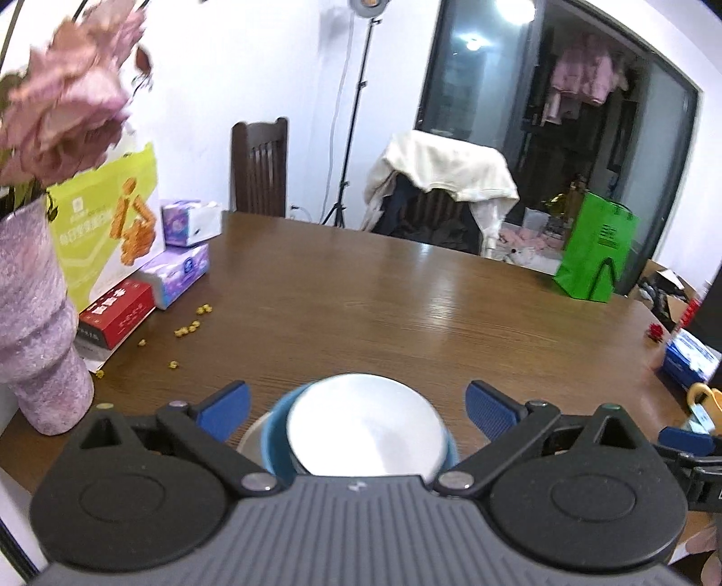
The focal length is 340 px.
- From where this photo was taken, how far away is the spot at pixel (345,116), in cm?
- Approximately 159.3 cm.
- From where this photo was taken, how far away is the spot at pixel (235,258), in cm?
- Approximately 61.2 cm.
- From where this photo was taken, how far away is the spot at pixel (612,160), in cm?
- Approximately 282.1 cm.
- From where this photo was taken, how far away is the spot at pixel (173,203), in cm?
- Approximately 45.1 cm.
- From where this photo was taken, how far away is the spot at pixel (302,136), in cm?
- Approximately 149.9 cm.
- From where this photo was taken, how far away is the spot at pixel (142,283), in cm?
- Approximately 39.1 cm.
